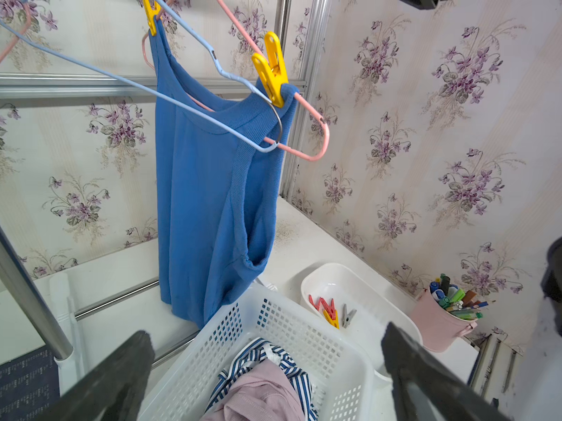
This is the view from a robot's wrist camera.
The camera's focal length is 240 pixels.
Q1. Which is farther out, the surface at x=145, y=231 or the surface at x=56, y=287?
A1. The farther one is the surface at x=145, y=231.

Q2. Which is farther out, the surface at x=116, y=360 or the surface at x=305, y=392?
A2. The farther one is the surface at x=305, y=392.

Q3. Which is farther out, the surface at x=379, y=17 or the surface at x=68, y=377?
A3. The farther one is the surface at x=379, y=17.

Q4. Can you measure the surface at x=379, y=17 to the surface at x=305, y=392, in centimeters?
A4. About 79.4 centimeters.

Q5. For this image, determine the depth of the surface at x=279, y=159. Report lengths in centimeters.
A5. 24.4 centimeters, roughly.

